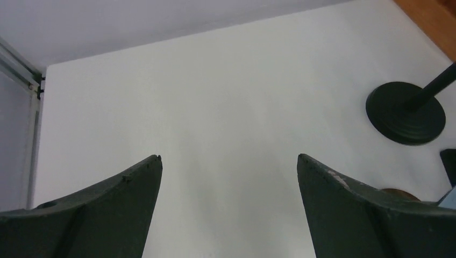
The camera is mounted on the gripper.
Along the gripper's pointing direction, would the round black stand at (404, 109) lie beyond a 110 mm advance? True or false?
true
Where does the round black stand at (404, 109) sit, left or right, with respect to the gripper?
right
